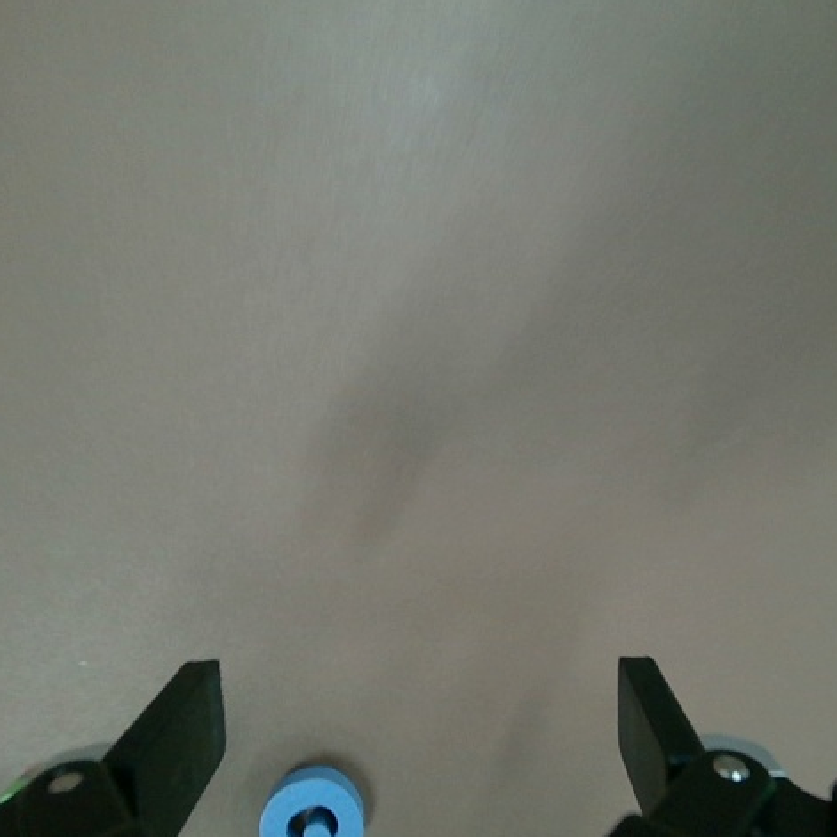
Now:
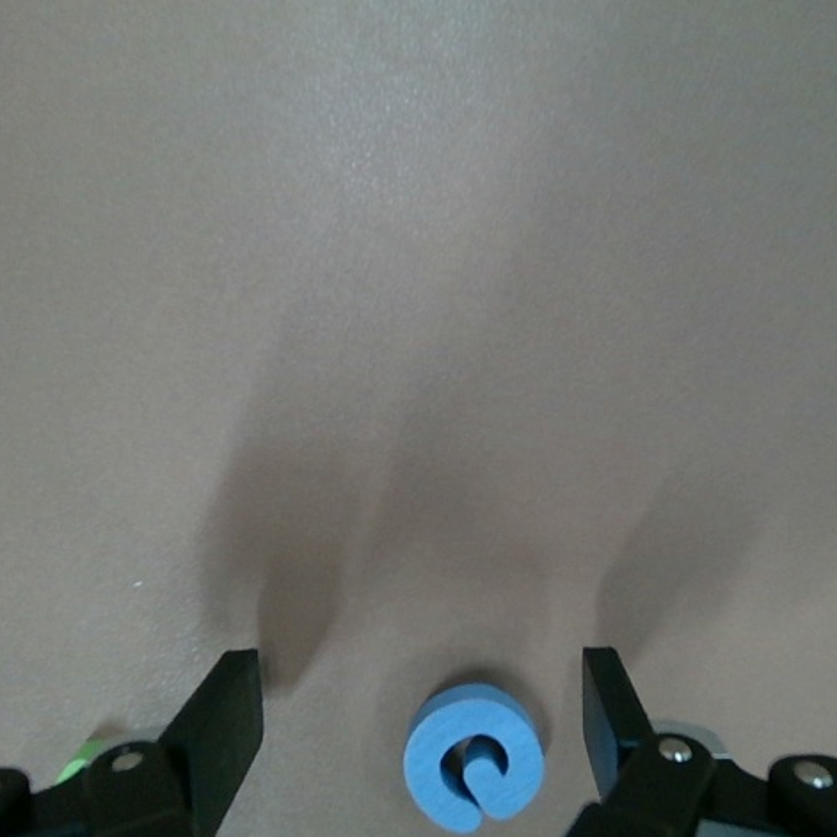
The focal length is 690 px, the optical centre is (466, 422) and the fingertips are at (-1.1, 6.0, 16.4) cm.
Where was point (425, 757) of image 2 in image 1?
[277, 819]
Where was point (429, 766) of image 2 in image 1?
[278, 826]
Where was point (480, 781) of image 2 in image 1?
out of view
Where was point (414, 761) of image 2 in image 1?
[268, 821]
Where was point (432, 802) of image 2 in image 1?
out of view
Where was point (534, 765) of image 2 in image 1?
[356, 833]
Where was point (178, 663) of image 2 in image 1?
[103, 724]
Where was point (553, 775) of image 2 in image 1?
out of view
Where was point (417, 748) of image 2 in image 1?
[271, 811]
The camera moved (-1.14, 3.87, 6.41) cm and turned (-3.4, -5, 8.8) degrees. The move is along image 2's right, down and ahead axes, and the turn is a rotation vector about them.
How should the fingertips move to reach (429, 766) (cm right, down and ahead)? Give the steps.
Same point in image 1: (278, 826)
Lens distortion: small
With the camera's turn undone = (278, 826) rotated by (3.4, 5, -8.8) degrees = (404, 785)
Shift in x = 404 - 429 = -25 px
Pixels from centre = 404 - 466 = -62 px
Depth = (focal length · move right - pixels from centre · move ahead) / shift = (690 · (-1.14) - (-62) · 6.41) / (-25) = (-786.6 - (-397.42)) / (-25) = -389.18 / (-25) = 15.6 cm
Right of the camera = (x - centre x) · depth / focal length = (429 - 466) · 15.6 / 690 = -0.8 cm
Down from the camera = (y - centre y) · depth / focal length = (766 - 422) · 15.6 / 690 = 7.8 cm
From the fingertips = (right, down, depth) - fingertips = (-0.8, 7.8, 15.6) - (-1.1, 6.0, 16.4) = (0.3, 1.8, -0.8) cm
Between the fingers? maybe
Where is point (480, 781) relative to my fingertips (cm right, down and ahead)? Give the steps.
Same point in image 1: out of view, so can't triangulate
Estimated depth ≈ 15.5 cm
Right of the camera = (x - centre x) · depth / focal length = (480 - 466) · 15.5 / 690 = 0.3 cm
Down from the camera = (y - centre y) · depth / focal length = (781 - 422) · 15.5 / 690 = 8.1 cm
From the fingertips = (right, down, depth) - fingertips = (0.3, 8.1, 15.5) - (-1.1, 6.0, 16.4) = (1.4, 2.1, -0.9) cm
Between the fingers? no
